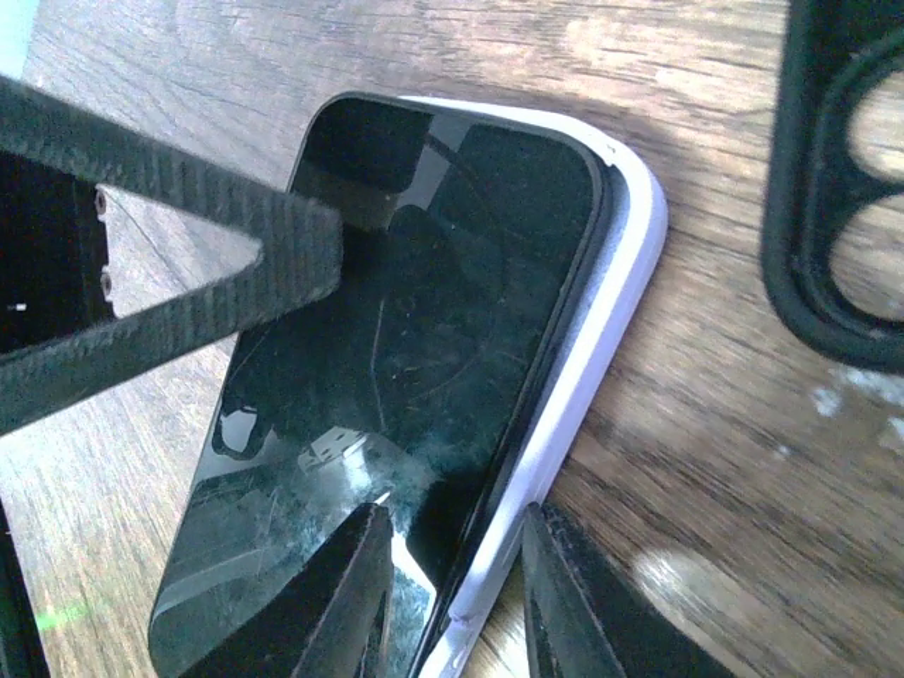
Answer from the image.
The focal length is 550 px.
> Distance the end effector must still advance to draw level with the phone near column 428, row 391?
It's 2.0 cm.
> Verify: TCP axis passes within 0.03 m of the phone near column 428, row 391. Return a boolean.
true
